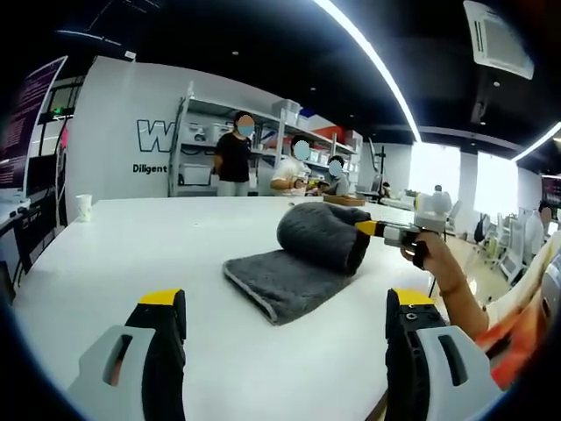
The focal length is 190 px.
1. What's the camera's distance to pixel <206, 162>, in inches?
Around 104.6 inches.
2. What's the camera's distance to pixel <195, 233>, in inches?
Around 18.0 inches.
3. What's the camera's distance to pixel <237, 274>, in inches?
Around 10.7 inches.
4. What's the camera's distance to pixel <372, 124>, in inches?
Around 181.6 inches.
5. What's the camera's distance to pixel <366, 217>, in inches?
Around 13.8 inches.
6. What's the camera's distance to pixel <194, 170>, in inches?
Around 86.6 inches.
